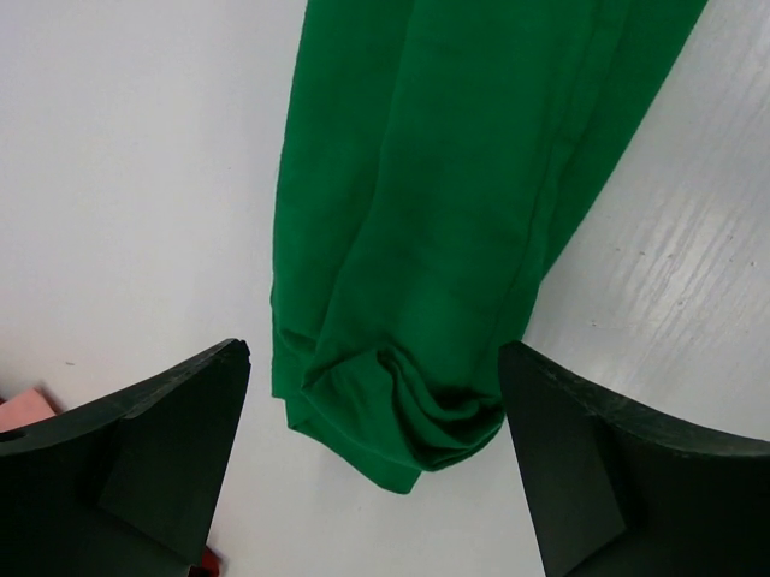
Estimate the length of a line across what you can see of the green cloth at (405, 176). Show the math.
Physical size ≈ 11.4 cm
Opposite edges: (288, 120), (559, 251)
Size in the image = √((559 − 288)² + (251 − 120)²) = 301 px
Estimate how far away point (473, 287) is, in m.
0.171
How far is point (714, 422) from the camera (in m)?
0.180
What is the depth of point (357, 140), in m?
0.177
